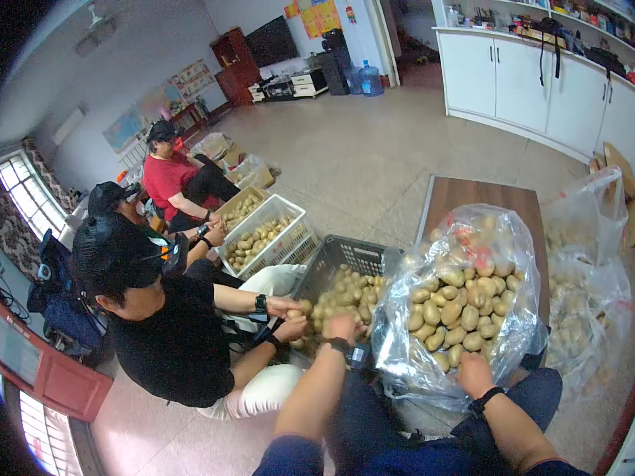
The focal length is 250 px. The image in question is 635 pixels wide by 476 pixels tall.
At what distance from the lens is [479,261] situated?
597 millimetres

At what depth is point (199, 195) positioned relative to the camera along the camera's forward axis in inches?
58.81

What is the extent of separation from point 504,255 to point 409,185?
92.0cm

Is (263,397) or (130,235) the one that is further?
(263,397)

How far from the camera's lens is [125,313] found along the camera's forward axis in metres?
0.386

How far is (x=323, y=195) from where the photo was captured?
159.3 centimetres

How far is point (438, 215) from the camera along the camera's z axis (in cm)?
89.0

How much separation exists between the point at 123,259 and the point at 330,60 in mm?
3671

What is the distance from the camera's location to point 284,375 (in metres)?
0.524

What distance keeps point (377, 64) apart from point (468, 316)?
3.212 metres

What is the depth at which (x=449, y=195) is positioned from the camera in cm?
93.3

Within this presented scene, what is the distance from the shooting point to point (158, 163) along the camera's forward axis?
1.267 metres

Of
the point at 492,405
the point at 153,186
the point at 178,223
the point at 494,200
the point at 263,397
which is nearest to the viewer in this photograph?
the point at 492,405

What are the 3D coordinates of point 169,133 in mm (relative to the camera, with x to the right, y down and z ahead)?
(-2853, -1951, 3688)

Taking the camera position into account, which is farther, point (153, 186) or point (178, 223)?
point (178, 223)

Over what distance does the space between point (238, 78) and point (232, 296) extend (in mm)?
5040

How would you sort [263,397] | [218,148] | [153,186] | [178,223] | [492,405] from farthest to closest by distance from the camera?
[218,148] > [178,223] > [153,186] > [263,397] > [492,405]

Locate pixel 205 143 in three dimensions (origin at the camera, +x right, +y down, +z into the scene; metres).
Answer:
(-1.193, -0.977, 2.231)

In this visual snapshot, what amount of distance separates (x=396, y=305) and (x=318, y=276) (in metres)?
0.439

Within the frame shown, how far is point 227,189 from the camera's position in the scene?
168.5 centimetres

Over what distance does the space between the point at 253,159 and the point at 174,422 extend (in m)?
2.016

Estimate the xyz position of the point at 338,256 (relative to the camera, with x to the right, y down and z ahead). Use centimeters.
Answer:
(9.4, 8.5, 109.6)

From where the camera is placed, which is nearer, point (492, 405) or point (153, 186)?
point (492, 405)
